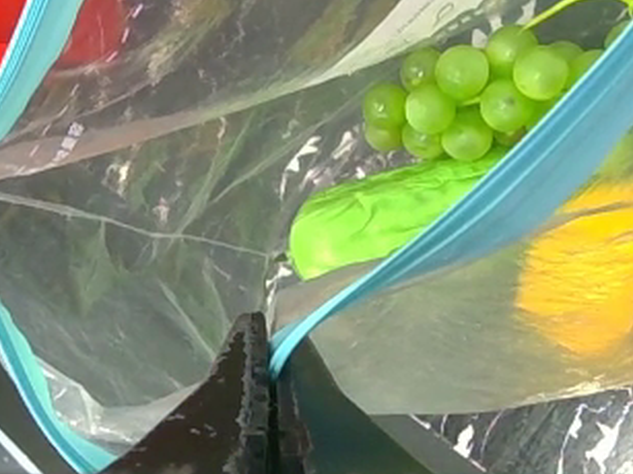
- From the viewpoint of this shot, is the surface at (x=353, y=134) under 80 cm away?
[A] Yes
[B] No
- [A]
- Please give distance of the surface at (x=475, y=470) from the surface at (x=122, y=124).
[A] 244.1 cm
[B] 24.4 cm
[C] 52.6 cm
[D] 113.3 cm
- [B]
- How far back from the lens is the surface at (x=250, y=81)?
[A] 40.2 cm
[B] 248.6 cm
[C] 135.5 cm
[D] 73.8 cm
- [A]
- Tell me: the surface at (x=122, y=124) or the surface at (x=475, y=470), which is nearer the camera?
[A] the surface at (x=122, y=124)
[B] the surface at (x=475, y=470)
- [B]
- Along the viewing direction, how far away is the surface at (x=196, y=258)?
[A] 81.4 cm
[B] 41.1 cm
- [B]
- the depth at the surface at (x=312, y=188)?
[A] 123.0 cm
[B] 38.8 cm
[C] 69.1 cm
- [B]
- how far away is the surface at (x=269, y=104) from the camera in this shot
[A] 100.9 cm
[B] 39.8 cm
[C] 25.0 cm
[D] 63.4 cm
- [B]
